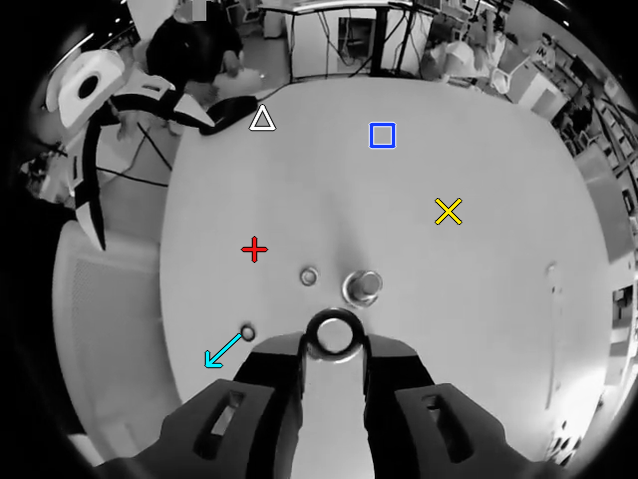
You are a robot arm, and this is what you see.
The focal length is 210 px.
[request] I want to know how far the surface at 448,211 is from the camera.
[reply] Approximately 232 mm
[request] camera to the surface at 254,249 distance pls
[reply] Approximately 224 mm
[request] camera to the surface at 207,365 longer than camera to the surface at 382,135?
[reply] No
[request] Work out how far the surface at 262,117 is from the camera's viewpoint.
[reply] Approximately 289 mm
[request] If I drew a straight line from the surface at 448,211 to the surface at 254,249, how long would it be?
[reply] Approximately 236 mm
